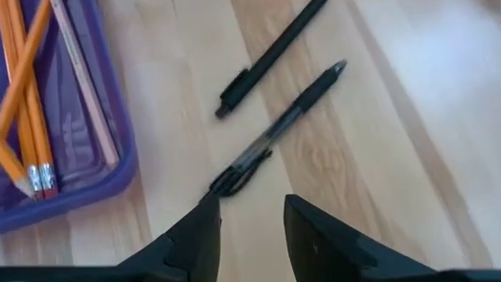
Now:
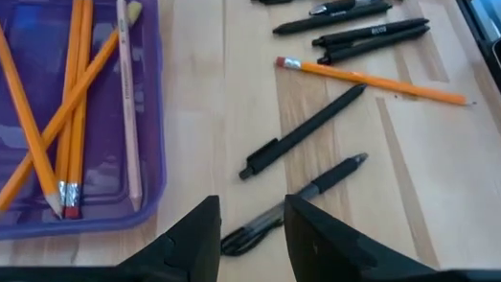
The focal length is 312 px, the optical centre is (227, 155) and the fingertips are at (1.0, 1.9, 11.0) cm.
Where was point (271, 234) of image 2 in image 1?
[262, 166]
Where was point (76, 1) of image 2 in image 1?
out of view
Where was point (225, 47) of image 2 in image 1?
out of view
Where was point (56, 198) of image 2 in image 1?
[28, 187]
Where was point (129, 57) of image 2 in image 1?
[68, 20]
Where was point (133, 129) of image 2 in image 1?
[92, 94]
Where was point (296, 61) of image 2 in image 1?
out of view
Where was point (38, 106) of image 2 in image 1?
out of view
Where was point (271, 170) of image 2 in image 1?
[247, 101]
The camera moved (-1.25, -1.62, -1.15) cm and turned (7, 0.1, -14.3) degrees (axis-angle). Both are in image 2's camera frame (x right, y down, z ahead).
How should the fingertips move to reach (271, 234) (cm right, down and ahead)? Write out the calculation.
Same point in image 1: (262, 166)
Lens distortion: small
With the camera's turn undone = (262, 166) rotated by (-7, -0.1, 14.3) degrees = (253, 213)
Parallax in y = 213 - 234 = -21 px
Pixels from centre = 213 - 155 = 58 px
Depth = (focal length × move down - pixels from centre × move ahead) / parallax = (312 × (-1.62) - 58 × (-1.15)) / (-21) = (-505.44 - (-66.7)) / (-21) = -438.74 / (-21) = 20.9 cm
Right of the camera = (x - centre x) × depth / focal length = (271 - 227) × 20.9 / 312 = 2.9 cm
Down from the camera = (y - centre y) × depth / focal length = (234 - 155) × 20.9 / 312 = 5.3 cm
From the fingertips = (right, down, depth) - fingertips = (2.9, 5.3, 20.9) - (1.0, 1.9, 11.0) = (1.9, 3.4, 9.9) cm
Would the fingertips close on that exact spot? no
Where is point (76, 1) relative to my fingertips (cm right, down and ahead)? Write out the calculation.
Same point in image 1: out of view, so can't triangulate
Depth by eye ≈ 24.6 cm
Right of the camera ≈ -12.1 cm
Down from the camera ≈ -12.3 cm
From the fingertips = (right, down, depth) - fingertips = (-12.1, -12.3, 24.6) - (1.0, 1.9, 11.0) = (-13.1, -14.2, 13.6) cm
Would the fingertips close on that exact spot? no
